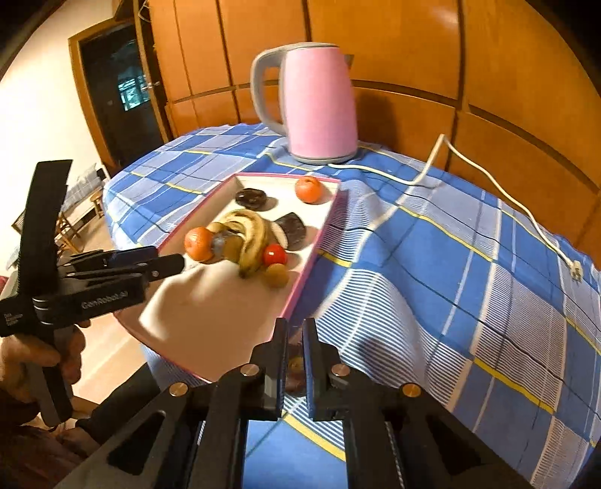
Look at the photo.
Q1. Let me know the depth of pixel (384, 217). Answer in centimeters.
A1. Approx. 29 cm.

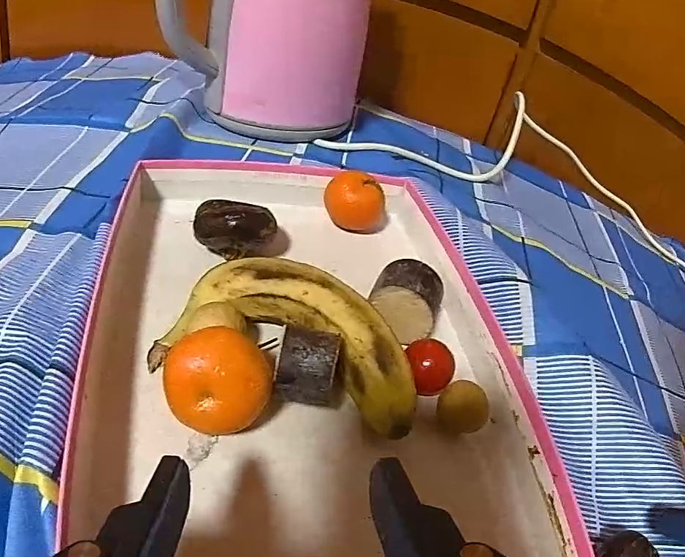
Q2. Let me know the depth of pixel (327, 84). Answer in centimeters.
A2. Approx. 37 cm.

